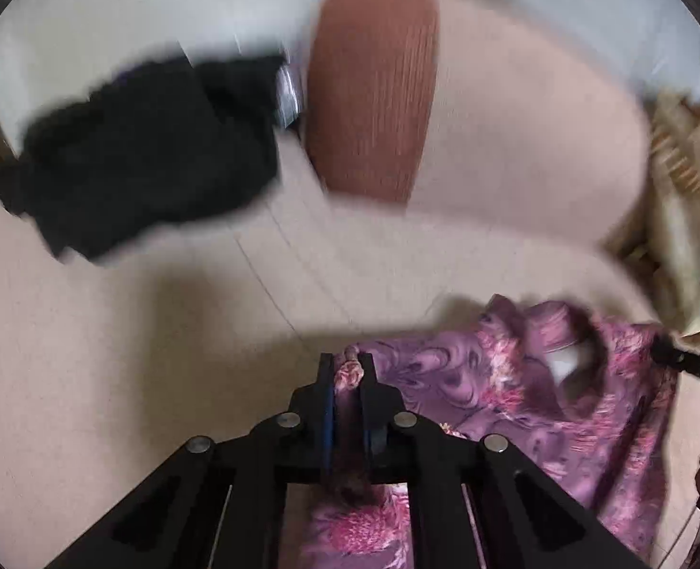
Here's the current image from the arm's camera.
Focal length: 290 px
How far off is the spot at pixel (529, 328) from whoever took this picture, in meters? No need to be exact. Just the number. 0.15
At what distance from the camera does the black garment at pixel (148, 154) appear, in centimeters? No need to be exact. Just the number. 14
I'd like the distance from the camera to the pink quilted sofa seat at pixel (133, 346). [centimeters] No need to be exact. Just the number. 14
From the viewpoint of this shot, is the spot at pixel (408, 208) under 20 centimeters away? Nope.
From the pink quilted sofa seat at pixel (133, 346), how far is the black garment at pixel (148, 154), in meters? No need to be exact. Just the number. 0.12
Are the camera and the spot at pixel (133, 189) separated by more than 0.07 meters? Yep.
